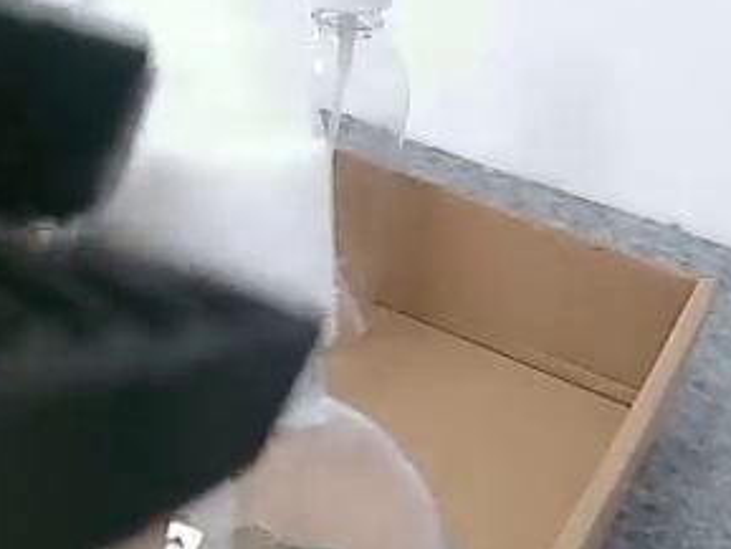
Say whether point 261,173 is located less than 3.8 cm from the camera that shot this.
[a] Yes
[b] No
b
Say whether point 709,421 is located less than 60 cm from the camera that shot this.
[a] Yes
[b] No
a
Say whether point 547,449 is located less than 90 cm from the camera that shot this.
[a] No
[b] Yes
b
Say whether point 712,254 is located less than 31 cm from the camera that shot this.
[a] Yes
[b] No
b
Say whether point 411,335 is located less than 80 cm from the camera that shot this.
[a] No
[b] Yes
b
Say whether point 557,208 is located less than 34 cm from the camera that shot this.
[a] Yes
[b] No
b
